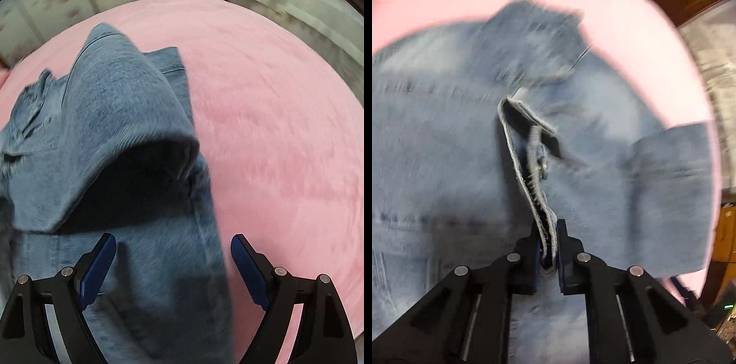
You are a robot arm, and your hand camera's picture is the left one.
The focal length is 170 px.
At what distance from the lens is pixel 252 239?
0.403 feet

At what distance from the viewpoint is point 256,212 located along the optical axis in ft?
0.421

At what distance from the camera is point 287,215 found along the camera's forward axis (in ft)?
0.407

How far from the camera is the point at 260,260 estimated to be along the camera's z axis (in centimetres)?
8.0
